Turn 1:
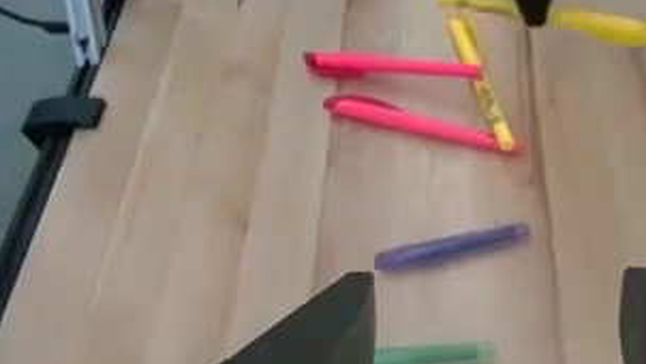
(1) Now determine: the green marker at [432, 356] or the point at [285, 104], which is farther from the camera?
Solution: the point at [285, 104]
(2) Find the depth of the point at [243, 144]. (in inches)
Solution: 19.2 inches
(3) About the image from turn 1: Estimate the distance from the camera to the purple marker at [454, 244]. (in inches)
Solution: 15.3 inches
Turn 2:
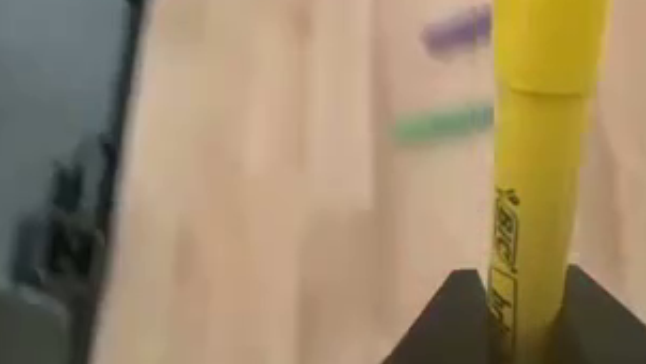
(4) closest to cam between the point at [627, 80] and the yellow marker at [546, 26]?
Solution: the yellow marker at [546, 26]
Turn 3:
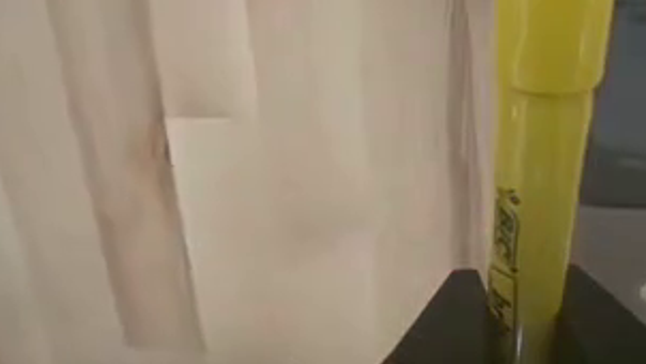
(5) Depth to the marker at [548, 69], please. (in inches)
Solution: 2.6 inches
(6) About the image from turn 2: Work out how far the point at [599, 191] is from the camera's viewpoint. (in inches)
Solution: 13.8 inches
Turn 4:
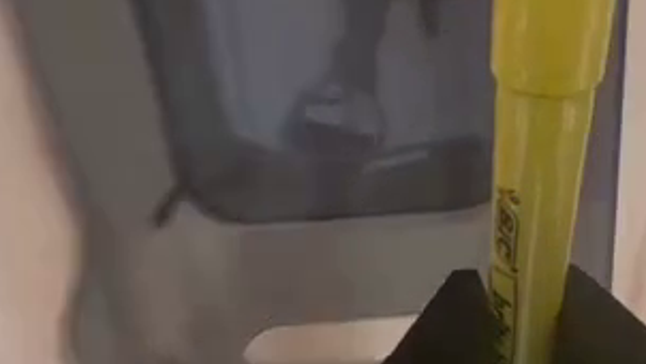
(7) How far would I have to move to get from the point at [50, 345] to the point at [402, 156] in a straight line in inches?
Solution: 6.4 inches
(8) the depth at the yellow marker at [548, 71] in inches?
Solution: 2.6 inches
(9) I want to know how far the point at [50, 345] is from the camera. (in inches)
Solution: 11.6 inches
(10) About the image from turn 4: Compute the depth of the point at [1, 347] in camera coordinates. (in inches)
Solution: 11.7 inches
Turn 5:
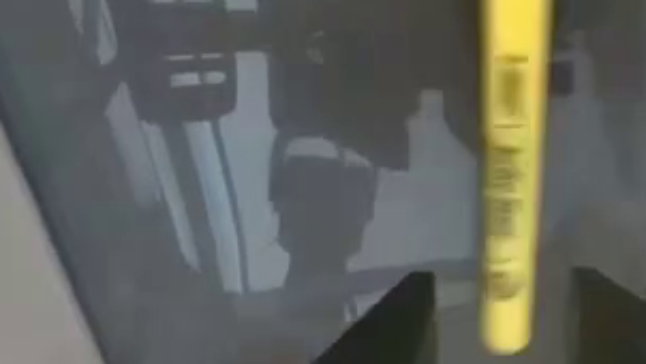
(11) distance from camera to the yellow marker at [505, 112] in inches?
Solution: 4.1 inches
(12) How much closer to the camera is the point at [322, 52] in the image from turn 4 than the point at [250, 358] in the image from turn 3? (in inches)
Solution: 5.7 inches
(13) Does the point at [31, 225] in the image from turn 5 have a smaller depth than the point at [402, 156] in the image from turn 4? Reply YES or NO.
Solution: YES
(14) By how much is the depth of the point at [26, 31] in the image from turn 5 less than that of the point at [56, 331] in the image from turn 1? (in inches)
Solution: 12.3 inches
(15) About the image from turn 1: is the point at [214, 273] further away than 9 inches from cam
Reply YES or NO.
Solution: YES
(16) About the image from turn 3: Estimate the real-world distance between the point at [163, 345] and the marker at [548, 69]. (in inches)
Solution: 13.7 inches
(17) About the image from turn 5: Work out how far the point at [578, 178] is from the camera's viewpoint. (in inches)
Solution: 5.3 inches
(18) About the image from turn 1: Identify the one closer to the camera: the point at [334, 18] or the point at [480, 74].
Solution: the point at [480, 74]
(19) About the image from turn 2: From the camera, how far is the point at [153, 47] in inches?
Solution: 22.0 inches
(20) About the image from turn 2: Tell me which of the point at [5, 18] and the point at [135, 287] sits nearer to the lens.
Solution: the point at [135, 287]
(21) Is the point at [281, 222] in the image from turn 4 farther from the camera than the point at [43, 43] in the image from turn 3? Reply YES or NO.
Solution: NO
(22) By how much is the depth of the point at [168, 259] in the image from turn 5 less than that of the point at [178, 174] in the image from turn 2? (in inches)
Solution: 13.8 inches
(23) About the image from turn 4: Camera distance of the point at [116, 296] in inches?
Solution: 11.1 inches
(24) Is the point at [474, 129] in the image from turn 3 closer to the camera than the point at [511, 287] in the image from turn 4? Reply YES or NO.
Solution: NO
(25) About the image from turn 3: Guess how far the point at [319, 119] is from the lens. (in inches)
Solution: 12.2 inches
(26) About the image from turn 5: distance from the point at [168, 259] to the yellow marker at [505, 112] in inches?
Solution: 3.1 inches
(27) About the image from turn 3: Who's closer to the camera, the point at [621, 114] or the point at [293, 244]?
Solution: the point at [621, 114]
